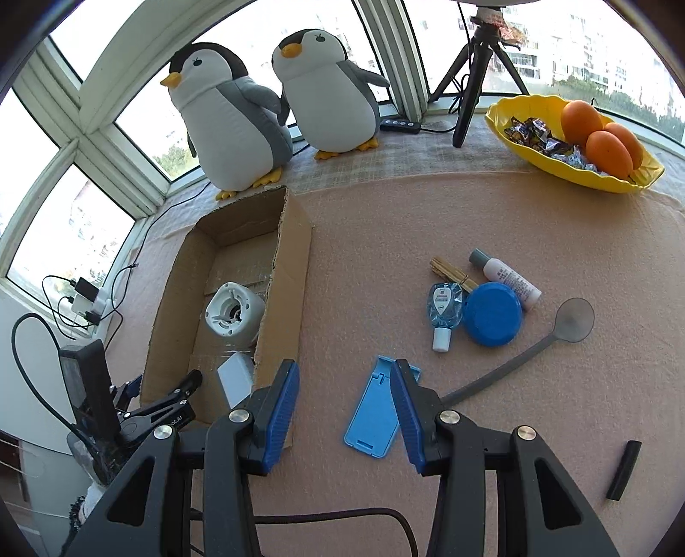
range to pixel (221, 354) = 10.5 inches
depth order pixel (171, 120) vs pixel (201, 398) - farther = Pixel (171, 120)
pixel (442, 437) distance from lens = 2.7 inches
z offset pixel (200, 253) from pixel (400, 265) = 3.1 inches
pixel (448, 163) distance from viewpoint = 11.4 inches
